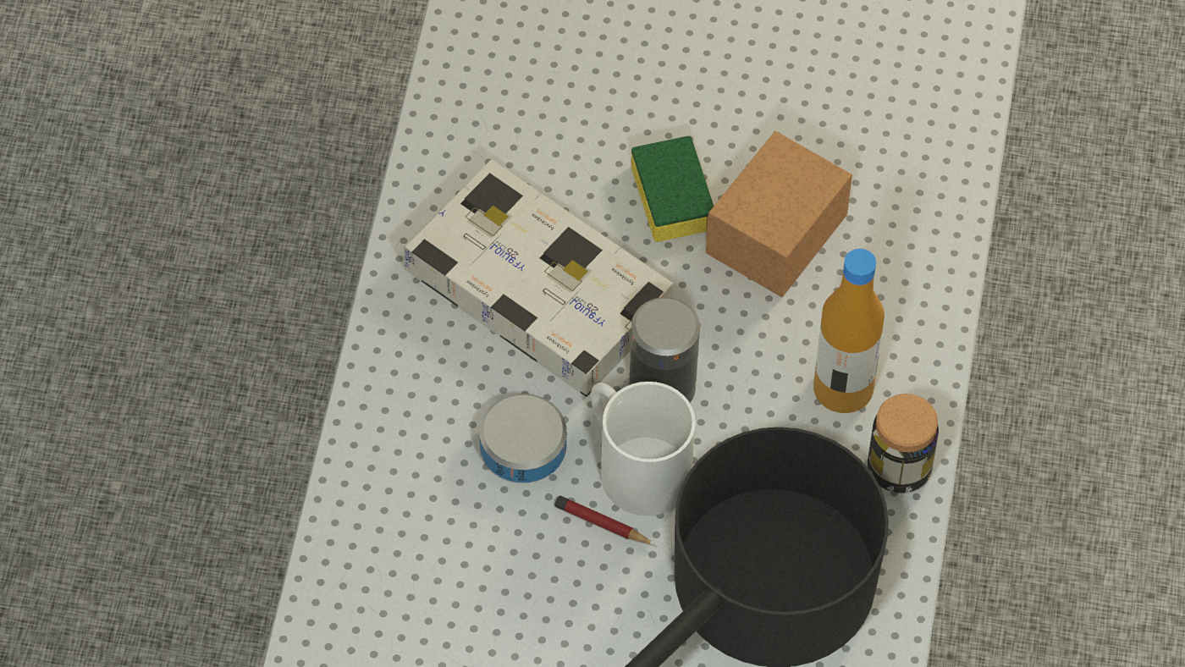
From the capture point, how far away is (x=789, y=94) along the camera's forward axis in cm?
402.2

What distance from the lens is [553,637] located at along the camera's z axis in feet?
12.113

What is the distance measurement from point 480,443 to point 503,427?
0.027 meters

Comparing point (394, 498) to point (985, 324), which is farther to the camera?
point (985, 324)

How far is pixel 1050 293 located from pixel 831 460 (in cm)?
112.8

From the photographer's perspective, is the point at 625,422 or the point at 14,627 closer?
the point at 625,422

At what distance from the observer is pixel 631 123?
4001 millimetres

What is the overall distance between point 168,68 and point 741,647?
156.7cm

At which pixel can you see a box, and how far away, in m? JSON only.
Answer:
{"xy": [778, 213], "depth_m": 3.855}

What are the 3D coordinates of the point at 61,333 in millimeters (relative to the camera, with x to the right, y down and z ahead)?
(-645, 1, 4714)

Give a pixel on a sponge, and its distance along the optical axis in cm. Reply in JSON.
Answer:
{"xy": [672, 188], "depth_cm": 391.8}

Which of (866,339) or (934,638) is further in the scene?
(934,638)

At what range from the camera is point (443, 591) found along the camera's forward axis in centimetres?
371.6

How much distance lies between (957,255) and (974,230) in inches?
1.38

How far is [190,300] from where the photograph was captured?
4.741 metres

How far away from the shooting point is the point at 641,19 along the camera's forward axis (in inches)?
160.23

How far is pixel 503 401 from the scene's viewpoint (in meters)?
3.786

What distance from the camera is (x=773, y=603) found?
3709mm

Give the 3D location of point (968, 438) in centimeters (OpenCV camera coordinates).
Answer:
(45.1, 12.5, 465.5)
